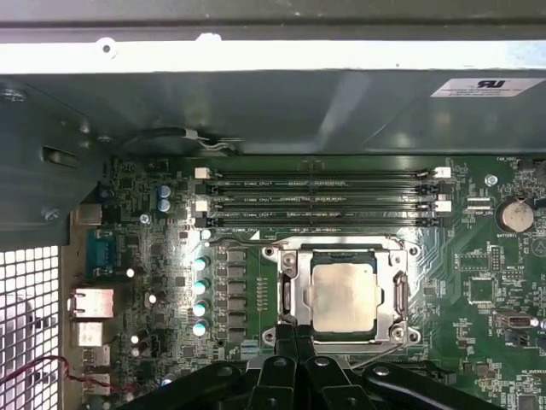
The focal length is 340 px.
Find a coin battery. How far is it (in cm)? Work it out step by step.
Location: (515, 214)
Opposite edges: (514, 196), (514, 232)
Apparent span = 232 - 196 = 36 px
Physical span: about 2.3 cm
Distance from the camera = focal length * physical span / apparent span = 340 * 2.3 / 36 = 21.7 cm
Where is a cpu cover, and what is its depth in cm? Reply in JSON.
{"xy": [397, 294], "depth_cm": 21.4}
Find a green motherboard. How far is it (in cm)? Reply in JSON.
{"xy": [477, 290], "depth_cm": 22.0}
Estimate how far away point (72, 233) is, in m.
0.20
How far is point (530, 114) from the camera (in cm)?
14.2
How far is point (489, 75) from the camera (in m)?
0.10
